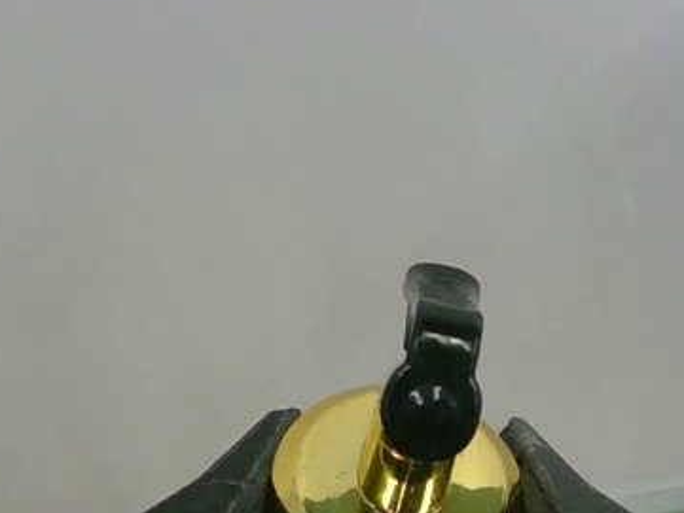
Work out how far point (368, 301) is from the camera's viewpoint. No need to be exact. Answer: 18in
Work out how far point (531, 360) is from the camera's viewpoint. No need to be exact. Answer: 21in
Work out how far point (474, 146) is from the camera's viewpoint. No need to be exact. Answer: 16in
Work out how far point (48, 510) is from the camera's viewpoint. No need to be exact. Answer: 20in
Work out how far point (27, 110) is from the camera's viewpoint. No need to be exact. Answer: 14in
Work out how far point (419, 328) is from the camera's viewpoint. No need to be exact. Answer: 4in
